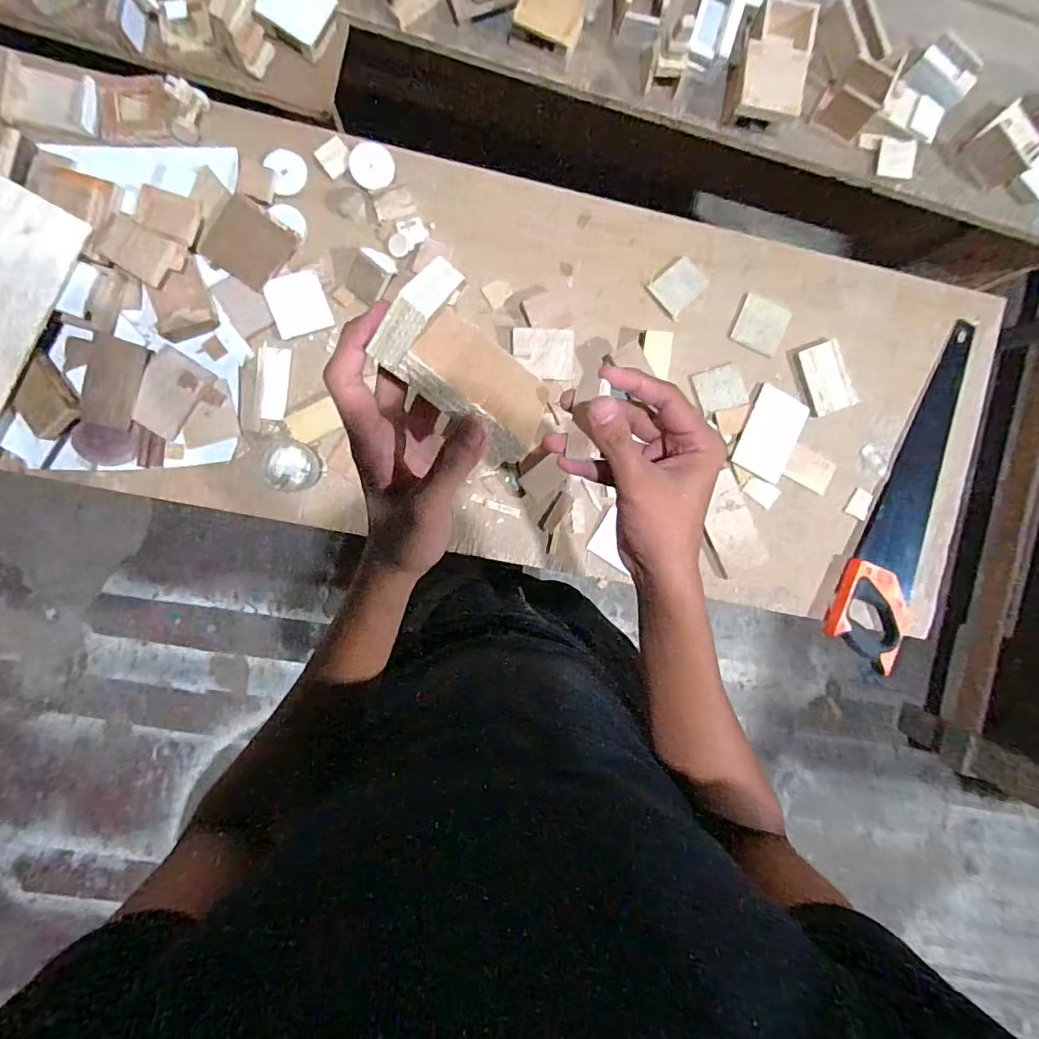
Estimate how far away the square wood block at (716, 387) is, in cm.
76.2
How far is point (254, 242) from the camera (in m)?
0.663
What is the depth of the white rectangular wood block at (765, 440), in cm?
76.2
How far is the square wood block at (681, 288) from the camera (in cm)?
74.5
